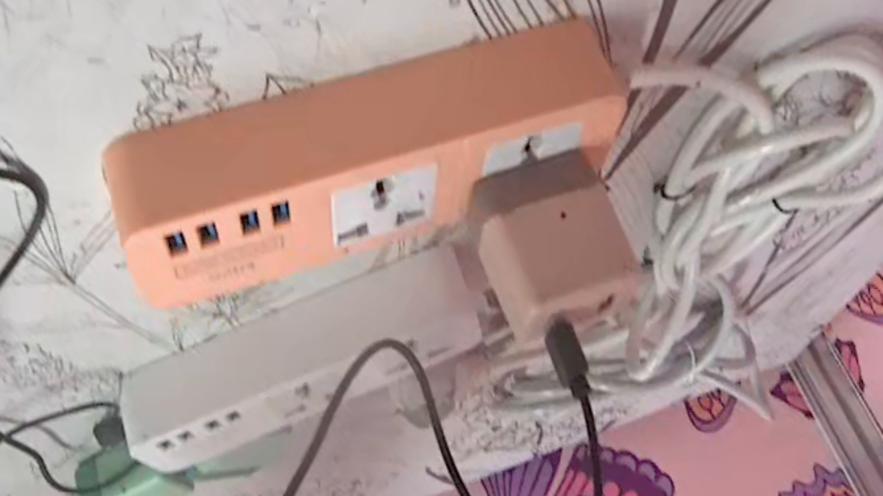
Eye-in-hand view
1. How much jaw opening does the orange power strip located at 263,189 require (centimetres)? Format: JSON
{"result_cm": 5.3}
2. How long is the orange power strip located at 263,189 from one end to the other (centimetres)? Format: JSON
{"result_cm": 15.4}
3. Can you see whether the white power strip located at 254,380 or the orange power strip located at 263,189 is farther from the camera? Format: JSON
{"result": "white power strip"}
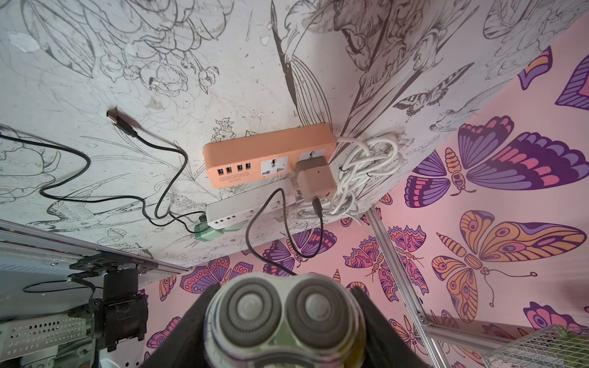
4. Can you see whether the white power strip located at 234,210 or the orange power strip located at 248,159 is farther from the camera? Format: JSON
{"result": "white power strip"}
